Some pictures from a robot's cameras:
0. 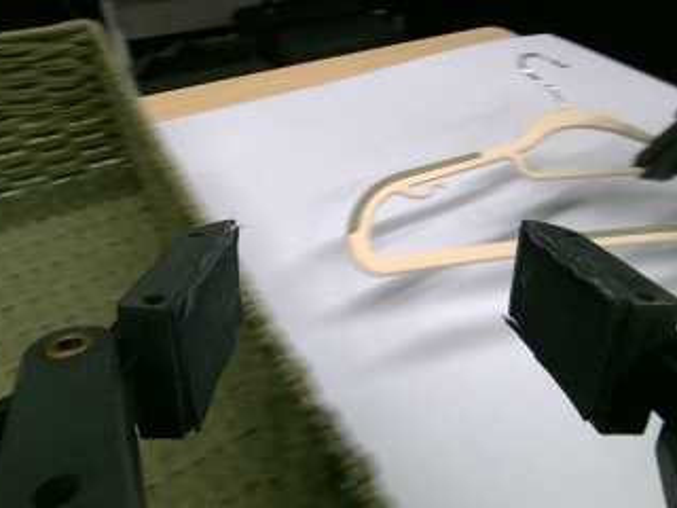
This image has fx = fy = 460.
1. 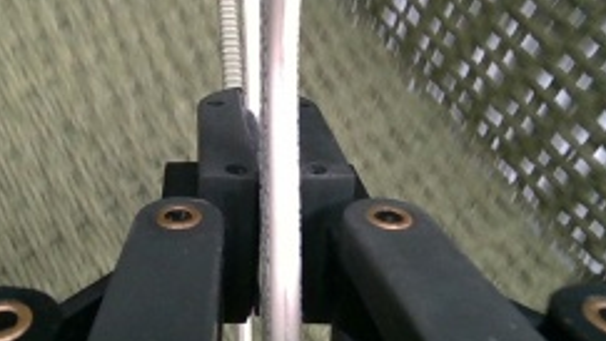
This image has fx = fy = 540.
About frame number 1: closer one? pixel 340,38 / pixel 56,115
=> Pixel 56,115
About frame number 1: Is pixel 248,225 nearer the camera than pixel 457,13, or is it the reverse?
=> Pixel 248,225
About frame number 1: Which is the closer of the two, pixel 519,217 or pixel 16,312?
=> Pixel 16,312
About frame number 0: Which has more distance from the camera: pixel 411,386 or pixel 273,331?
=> Pixel 411,386
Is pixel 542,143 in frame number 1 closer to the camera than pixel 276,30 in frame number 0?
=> Yes
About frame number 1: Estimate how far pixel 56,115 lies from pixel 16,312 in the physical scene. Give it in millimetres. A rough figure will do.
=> 201 millimetres
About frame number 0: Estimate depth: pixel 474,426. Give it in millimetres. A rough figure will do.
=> 245 millimetres
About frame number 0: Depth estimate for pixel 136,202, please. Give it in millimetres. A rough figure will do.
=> 353 millimetres
